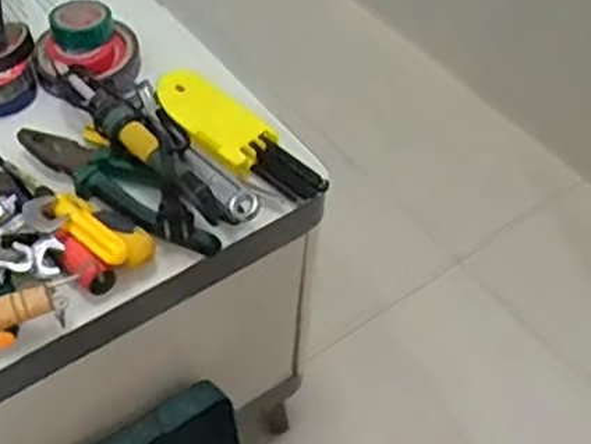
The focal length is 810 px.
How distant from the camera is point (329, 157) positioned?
1.651m

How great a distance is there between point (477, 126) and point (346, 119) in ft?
0.879

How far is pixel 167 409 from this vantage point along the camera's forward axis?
2.281 ft

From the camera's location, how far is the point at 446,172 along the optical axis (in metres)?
1.462

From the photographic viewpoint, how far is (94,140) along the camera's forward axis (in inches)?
25.36

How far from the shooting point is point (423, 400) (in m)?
1.013

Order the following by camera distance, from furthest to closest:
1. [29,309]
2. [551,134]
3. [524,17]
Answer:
[551,134] > [524,17] > [29,309]

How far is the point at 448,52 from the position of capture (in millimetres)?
1442

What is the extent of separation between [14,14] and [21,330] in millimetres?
363

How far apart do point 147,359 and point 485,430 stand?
1.604ft

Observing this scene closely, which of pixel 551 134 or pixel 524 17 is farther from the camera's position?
pixel 551 134

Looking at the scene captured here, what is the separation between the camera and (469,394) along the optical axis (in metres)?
1.029

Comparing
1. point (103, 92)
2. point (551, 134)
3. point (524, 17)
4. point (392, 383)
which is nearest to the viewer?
point (103, 92)

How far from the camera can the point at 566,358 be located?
3.557 feet

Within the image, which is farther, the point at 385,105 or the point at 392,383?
the point at 385,105

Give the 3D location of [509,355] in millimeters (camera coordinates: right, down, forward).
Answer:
(273, 170, 1061)

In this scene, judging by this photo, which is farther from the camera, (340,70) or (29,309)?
(340,70)

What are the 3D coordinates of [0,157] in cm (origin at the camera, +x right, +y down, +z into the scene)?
(-24.3, -5.3, 65.2)

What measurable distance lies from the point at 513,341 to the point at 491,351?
0.036 meters

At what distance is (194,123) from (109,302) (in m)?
0.167

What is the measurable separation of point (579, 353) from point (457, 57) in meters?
0.581

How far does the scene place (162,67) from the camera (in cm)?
75.7

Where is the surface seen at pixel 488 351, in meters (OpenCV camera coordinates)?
(0.245, 0.164, 1.055)
